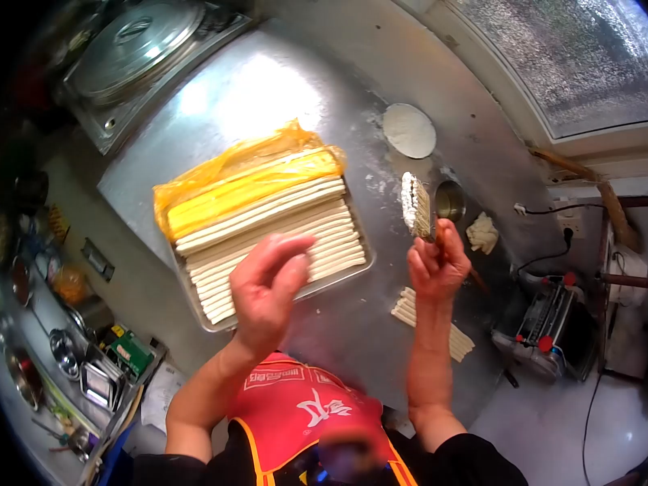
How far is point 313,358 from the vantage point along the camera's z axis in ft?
2.169

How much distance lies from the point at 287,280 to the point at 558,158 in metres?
0.798

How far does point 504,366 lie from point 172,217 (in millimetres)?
1440

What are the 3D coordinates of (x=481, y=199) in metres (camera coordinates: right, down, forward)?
(0.585, -0.172, 0.785)

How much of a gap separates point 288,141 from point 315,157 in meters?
0.098

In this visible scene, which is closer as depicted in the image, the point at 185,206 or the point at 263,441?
the point at 263,441

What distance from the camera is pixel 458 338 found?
0.762 meters

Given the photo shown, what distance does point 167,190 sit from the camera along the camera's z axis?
49.6 cm

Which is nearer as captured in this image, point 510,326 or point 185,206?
point 185,206

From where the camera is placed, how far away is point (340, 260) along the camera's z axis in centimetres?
64.0

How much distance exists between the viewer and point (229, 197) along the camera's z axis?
1.775 ft

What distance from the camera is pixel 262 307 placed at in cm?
21.3

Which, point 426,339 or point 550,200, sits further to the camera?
point 550,200

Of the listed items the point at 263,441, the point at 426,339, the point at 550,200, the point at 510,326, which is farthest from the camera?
the point at 510,326

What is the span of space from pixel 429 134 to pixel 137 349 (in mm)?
1604

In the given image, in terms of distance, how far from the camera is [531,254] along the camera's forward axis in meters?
0.742

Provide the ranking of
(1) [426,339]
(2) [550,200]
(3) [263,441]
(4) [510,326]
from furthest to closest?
(4) [510,326]
(2) [550,200]
(1) [426,339]
(3) [263,441]

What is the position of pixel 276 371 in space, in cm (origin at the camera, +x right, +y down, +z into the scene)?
(-10.9, 27.5, 47.9)

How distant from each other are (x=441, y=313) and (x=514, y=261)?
0.804m

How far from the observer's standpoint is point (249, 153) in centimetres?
59.5

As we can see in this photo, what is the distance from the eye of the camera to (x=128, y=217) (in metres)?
0.536

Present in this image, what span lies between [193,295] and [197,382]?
340 millimetres

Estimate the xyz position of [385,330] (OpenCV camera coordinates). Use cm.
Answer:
(18.1, 26.2, 69.7)
